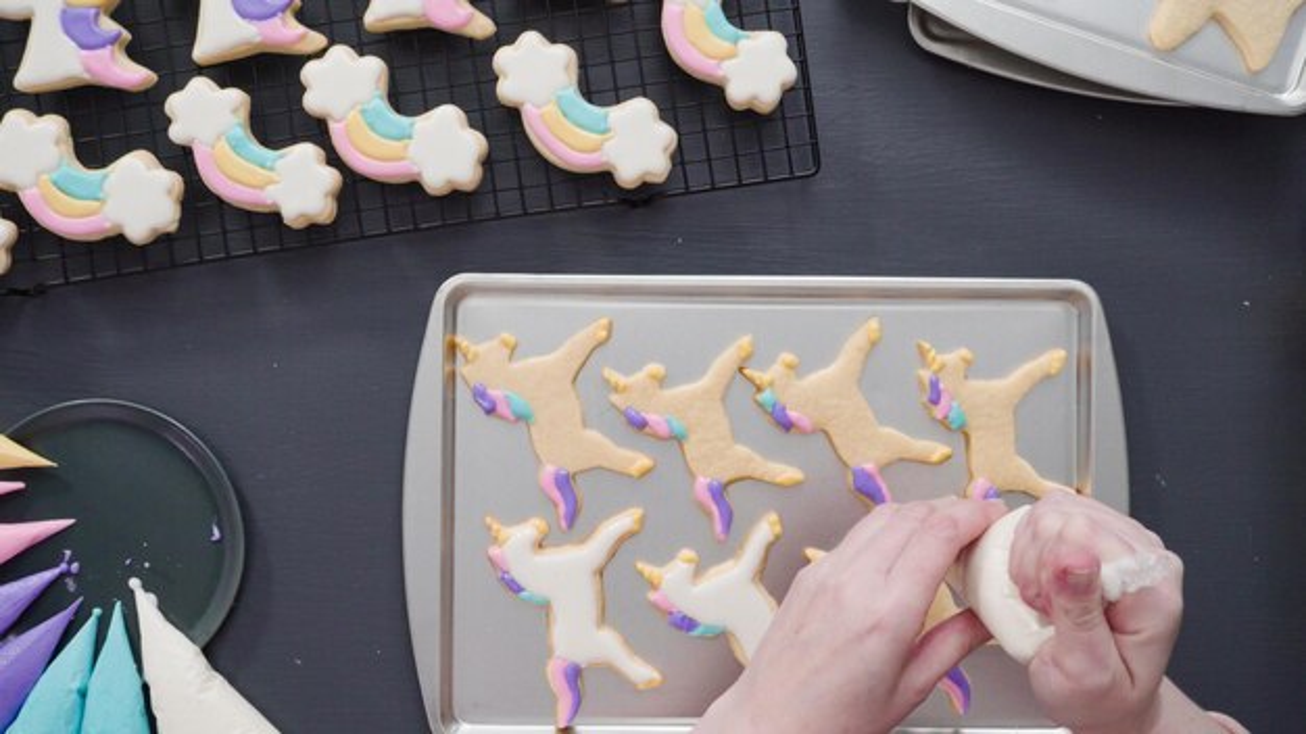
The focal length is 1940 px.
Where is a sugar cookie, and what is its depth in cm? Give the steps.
Location: (841, 413)
Opposite edges: (777, 359), (941, 461)
Span in the image = √((941 − 777)² + (461 − 359)²) = 193 px
True span ≈ 10.6 cm
Distance = focal length × true span ÷ span in the image = 1940 × 10.6 ÷ 193 = 106.5 cm
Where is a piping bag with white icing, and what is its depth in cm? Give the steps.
Location: (1006, 597)
Opposite edges: (958, 591), (1169, 574)
Span in the image = √((1169 − 958)² + (591 − 574)²) = 212 px
True span ≈ 10.0 cm
Distance = focal length × true span ÷ span in the image = 1940 × 10.0 ÷ 212 = 91.5 cm
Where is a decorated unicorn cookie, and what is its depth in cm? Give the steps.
Location: (547, 409)
Opposite edges: (495, 338), (633, 476)
Span in the image = √((633 − 495)² + (476 − 338)²) = 195 px
True span ≈ 10.6 cm
Distance = focal length × true span ÷ span in the image = 1940 × 10.6 ÷ 195 = 105.5 cm
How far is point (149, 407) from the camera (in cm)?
108.3
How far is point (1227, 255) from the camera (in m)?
1.08
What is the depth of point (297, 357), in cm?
108.3
